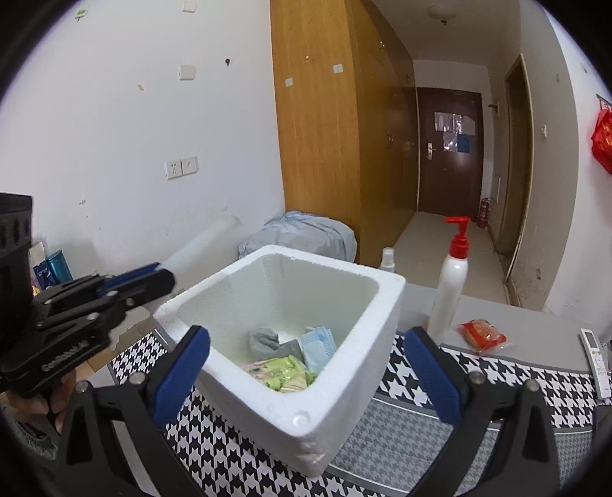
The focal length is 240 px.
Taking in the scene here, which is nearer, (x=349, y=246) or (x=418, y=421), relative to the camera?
(x=418, y=421)

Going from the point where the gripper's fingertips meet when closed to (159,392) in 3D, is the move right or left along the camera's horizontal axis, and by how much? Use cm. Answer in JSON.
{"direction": "left", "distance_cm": 5.2}

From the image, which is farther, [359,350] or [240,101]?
[240,101]

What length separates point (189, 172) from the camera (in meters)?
1.006

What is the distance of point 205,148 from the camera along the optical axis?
40.99 inches

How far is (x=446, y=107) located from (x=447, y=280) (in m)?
3.633

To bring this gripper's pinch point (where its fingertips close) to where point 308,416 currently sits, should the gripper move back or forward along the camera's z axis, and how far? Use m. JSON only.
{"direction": "back", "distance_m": 0.030}

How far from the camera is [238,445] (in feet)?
0.651

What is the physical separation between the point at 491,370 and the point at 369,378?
241mm

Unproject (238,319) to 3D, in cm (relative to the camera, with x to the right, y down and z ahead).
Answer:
(-7.8, 6.7, 25.3)

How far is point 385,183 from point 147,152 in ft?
5.368

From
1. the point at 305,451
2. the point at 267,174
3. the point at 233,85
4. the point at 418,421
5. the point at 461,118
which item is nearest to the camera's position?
the point at 305,451

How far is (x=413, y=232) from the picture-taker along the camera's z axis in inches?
104.86

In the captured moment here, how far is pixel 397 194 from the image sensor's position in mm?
2136

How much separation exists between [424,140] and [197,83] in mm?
3203

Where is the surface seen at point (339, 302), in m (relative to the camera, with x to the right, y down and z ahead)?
(0.035, 0.045, 0.245)

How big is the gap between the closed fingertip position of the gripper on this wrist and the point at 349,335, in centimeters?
3.7

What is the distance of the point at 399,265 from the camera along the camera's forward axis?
197.9 cm

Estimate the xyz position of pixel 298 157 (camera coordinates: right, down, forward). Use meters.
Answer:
(-0.055, -0.678, 1.442)

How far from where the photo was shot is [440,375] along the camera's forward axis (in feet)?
0.230

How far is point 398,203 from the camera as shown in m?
2.214

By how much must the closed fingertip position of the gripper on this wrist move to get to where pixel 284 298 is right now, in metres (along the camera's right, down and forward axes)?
(-0.029, 0.012, 0.168)

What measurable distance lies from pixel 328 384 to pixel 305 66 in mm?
1612

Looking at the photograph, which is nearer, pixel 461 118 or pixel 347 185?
pixel 347 185

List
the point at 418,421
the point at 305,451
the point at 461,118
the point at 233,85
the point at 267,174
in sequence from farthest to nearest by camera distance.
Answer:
the point at 461,118, the point at 267,174, the point at 233,85, the point at 418,421, the point at 305,451

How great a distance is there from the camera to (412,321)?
14.37 inches

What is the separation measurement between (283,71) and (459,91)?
2.821 m
